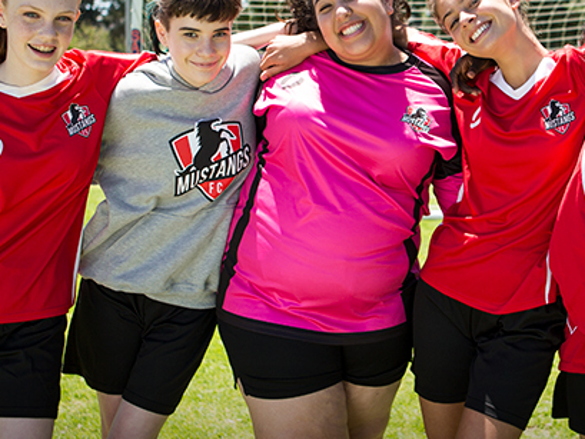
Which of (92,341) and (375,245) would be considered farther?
(92,341)

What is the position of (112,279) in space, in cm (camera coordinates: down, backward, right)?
(22, -300, -67)

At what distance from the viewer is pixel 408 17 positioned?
3154 mm

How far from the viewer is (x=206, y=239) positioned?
2.99 meters

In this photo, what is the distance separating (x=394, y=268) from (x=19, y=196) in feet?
4.49

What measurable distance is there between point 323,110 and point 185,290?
2.89 ft

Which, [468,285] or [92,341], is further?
[92,341]

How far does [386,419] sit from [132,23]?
16.8 ft

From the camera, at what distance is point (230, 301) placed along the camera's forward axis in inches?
109

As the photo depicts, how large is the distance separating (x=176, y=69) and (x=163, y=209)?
0.55 metres

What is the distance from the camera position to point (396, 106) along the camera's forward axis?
2.73 m

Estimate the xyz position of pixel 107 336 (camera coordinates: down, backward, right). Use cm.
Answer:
(45, -308, -70)

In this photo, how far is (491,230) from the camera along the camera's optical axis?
102 inches

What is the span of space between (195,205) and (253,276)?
1.41 feet

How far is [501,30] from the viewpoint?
2.62 m

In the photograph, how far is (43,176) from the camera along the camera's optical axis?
2873 mm

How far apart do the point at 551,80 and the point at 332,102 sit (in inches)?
31.6

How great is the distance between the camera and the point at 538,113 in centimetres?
257

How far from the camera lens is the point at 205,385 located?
16.5ft

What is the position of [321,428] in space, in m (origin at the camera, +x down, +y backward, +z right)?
(0.73, -2.68, 0.11)

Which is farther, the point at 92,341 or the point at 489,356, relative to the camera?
the point at 92,341
